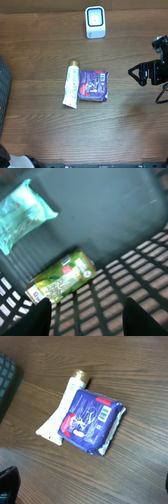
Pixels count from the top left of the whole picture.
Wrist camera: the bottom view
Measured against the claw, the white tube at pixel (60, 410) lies left.
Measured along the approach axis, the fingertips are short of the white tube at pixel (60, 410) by 32 centimeters.
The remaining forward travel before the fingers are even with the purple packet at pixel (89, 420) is 23 centimeters.
